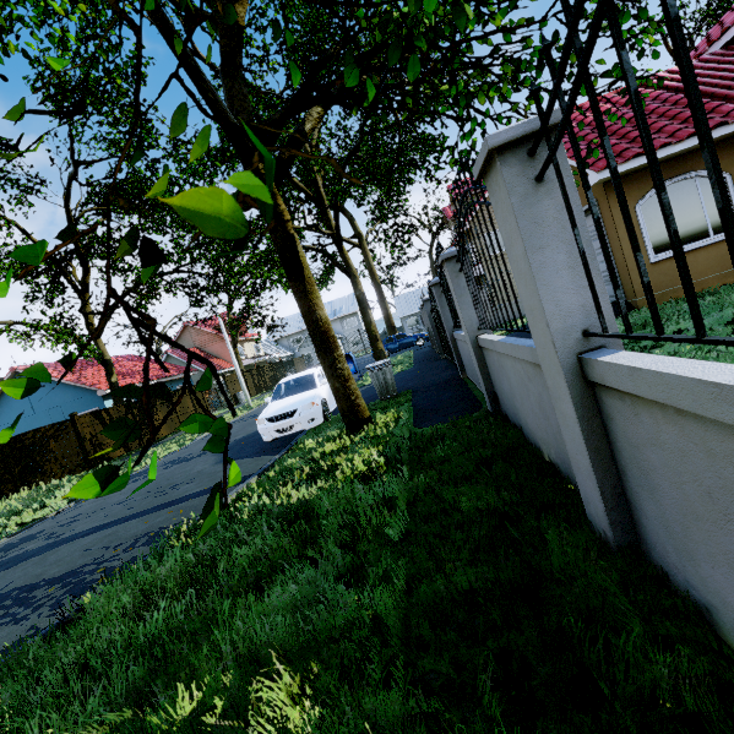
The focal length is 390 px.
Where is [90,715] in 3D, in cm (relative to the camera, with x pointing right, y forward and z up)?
(-167, 236, -209)

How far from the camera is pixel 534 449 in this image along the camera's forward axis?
162 inches

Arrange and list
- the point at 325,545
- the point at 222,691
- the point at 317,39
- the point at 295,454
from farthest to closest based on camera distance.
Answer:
the point at 317,39, the point at 295,454, the point at 325,545, the point at 222,691

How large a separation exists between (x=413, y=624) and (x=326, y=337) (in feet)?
17.1

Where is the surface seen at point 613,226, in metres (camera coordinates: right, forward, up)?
(5.69, 9.08, 3.26)

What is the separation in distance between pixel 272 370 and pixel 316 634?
39.4m

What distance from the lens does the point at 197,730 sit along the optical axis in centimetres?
220

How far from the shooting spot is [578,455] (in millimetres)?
2450

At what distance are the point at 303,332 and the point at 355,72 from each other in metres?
60.1

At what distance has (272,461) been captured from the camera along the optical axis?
7.85 m

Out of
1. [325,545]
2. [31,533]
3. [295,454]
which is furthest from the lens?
[31,533]

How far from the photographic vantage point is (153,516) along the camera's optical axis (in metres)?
6.80

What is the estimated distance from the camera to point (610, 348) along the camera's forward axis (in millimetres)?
2210

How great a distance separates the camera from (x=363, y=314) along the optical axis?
62.3 feet

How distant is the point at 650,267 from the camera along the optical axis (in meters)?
9.03

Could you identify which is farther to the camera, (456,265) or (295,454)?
(295,454)

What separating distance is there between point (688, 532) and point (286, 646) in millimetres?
2186

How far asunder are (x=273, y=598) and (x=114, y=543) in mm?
4636

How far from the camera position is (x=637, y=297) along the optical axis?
29.9 feet

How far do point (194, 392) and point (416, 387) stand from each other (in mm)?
9329

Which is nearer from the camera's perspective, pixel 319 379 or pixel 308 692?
pixel 308 692

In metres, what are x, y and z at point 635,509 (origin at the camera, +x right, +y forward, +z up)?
(1.49, 2.19, -0.79)

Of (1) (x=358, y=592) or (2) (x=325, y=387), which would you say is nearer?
(1) (x=358, y=592)
